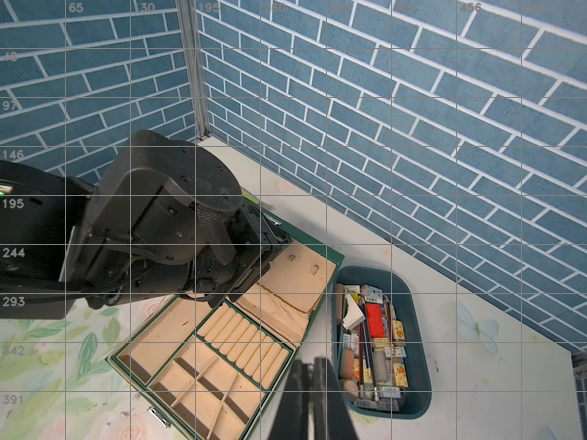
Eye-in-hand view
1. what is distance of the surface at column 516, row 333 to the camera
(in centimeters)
approx. 55.0 cm
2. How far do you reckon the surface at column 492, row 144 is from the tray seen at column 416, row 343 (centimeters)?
approx. 36.9 cm
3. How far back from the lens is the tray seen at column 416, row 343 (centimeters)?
approx. 44.0 cm
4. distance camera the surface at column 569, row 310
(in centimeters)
approx. 48.4 cm
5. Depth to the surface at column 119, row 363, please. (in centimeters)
approx. 36.5 cm
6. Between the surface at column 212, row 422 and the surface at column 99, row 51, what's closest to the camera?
the surface at column 212, row 422
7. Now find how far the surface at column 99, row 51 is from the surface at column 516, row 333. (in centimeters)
approx. 110.6 cm
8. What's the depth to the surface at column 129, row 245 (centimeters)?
approx. 15.6 cm
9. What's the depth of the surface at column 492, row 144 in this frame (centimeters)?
approx. 44.1 cm
